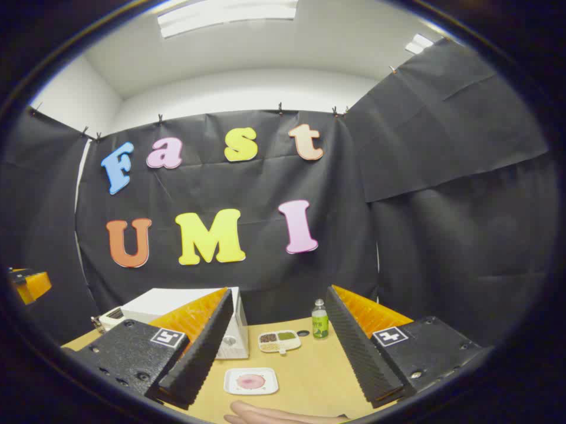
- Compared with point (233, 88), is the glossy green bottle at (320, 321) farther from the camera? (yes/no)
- no
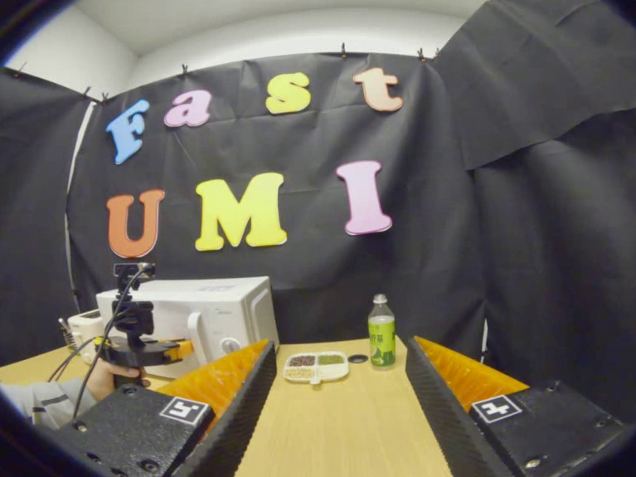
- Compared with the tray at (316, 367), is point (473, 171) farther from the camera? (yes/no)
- yes
